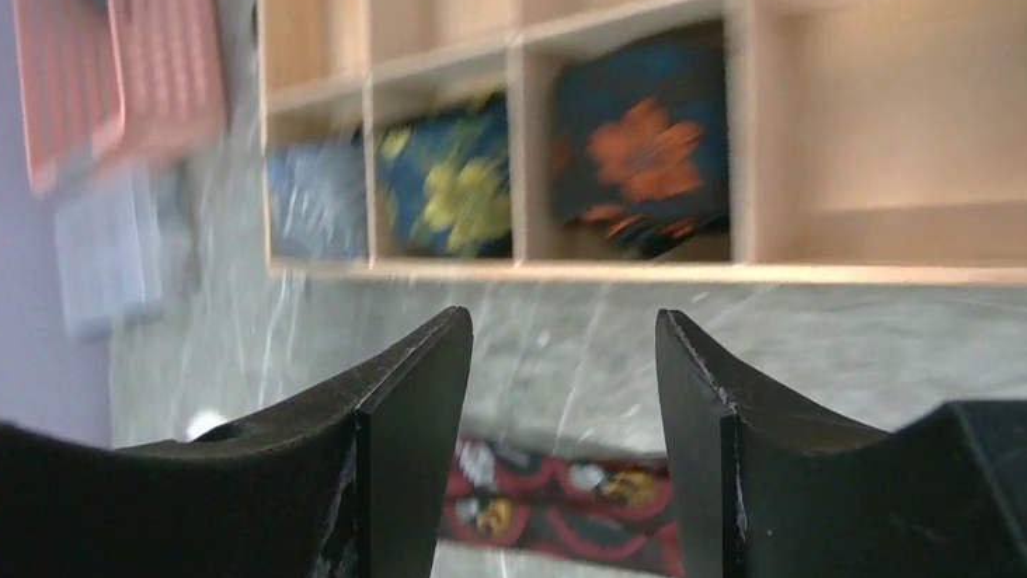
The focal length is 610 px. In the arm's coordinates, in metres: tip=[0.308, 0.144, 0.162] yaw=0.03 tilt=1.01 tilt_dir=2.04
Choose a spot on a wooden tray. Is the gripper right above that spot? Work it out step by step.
Wooden tray: pixel (936, 128)
Where the gripper would land: (765, 286)
Offset right in the picture ≈ 0.069 m
Offset up in the picture ≈ 0.063 m
Picture right, in the arm's axes = (cos(yaw), sin(yaw)) = (cos(0.03), sin(0.03)) = (1.000, 0.030)
Picture up, in the arm's axes = (-sin(yaw), cos(yaw)) = (-0.030, 1.000)
Move = offset right × picture right + offset up × picture up = 0.069 × (1.000, 0.030) + 0.063 × (-0.030, 1.000) = (0.067, 0.065) m
Target = tip + move = (0.308, 0.144) + (0.067, 0.065) = (0.375, 0.209) m
Distance to move = √(0.067² + 0.065²) = 0.093 m
Lined up (within 0.02 m)? 0.093 ≥ 0.02, so no
